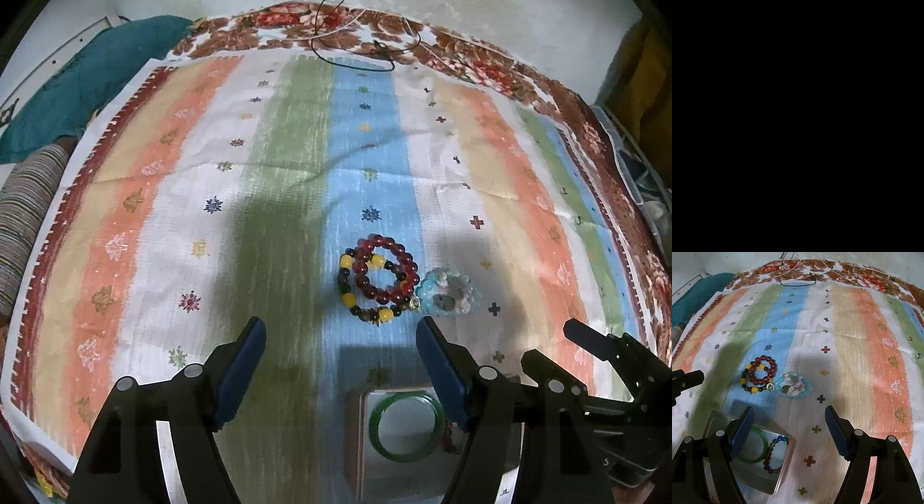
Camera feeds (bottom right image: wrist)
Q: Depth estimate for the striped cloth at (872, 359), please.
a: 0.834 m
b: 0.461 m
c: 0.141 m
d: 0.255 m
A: d: 0.255 m
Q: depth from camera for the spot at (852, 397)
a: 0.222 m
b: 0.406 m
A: a: 0.222 m
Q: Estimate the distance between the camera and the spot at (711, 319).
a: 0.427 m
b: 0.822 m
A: a: 0.427 m
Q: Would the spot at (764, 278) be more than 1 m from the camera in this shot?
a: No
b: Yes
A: a: No
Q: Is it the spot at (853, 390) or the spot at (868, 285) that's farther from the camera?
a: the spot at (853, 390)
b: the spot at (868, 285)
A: b: the spot at (868, 285)
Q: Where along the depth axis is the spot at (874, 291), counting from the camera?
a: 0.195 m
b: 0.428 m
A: b: 0.428 m
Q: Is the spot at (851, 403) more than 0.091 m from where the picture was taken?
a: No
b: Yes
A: b: Yes
